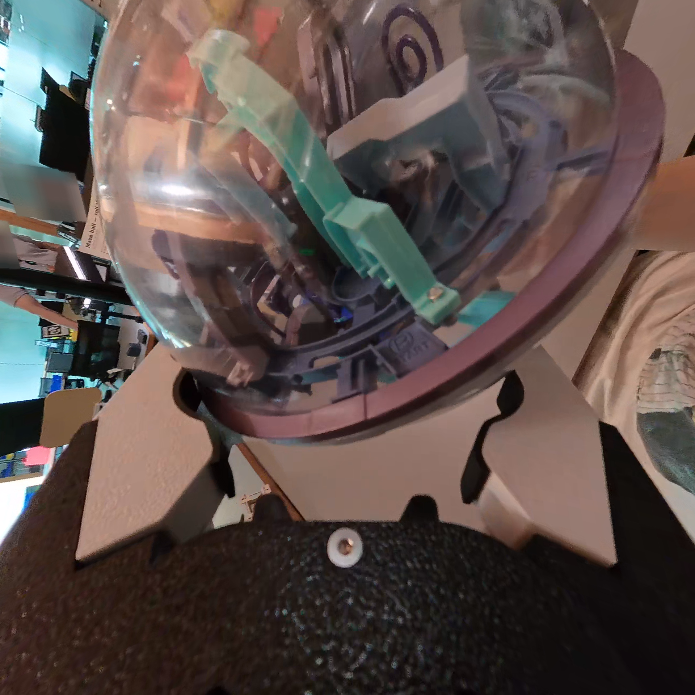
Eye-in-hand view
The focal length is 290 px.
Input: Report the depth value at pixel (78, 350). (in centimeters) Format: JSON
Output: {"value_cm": 212.8}
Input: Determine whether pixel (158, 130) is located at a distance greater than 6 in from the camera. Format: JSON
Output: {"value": false}
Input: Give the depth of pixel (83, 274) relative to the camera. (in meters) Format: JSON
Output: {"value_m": 1.356}
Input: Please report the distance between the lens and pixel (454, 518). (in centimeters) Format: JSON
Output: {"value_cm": 50.5}
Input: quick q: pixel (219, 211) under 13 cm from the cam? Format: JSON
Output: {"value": true}
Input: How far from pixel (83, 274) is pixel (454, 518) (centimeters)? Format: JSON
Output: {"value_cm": 176.8}
